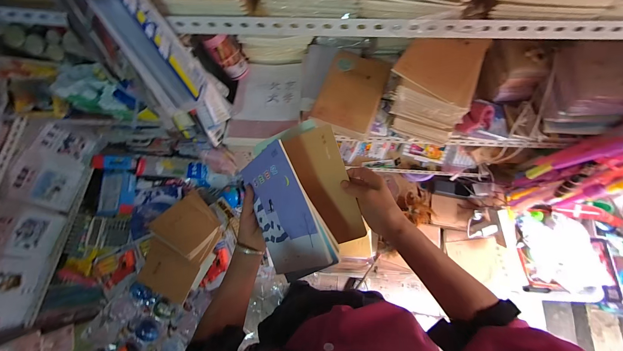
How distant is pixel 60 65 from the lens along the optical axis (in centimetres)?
70.6

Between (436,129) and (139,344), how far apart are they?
1243 millimetres

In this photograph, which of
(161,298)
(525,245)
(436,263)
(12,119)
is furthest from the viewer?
(525,245)

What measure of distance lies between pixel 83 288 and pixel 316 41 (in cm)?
137.7

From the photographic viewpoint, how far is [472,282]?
1.208 feet

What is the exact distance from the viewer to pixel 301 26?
1.309 feet

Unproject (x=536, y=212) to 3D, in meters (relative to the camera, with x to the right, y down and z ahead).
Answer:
(0.992, 0.162, 1.173)

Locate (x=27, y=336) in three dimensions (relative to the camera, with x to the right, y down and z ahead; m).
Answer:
(-0.850, 0.483, 0.796)

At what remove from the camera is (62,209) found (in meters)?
1.029

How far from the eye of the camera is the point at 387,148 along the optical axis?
962mm

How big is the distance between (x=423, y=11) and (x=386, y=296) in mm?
1271

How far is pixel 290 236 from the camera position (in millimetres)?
449

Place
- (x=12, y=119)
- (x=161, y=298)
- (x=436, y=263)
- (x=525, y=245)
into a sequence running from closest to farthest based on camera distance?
(x=436, y=263)
(x=12, y=119)
(x=161, y=298)
(x=525, y=245)

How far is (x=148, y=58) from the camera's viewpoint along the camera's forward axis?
1.297ft

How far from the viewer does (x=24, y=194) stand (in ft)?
3.005

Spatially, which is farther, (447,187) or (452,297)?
(447,187)

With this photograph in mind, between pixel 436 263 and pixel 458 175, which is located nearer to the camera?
pixel 436 263

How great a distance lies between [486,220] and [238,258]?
95.6 cm

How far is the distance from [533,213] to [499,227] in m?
0.373

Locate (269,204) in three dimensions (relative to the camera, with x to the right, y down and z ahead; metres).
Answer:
(-0.076, 0.051, 0.478)

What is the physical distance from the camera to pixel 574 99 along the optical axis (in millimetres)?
613

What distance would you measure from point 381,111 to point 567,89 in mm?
422

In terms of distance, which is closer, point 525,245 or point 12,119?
point 12,119
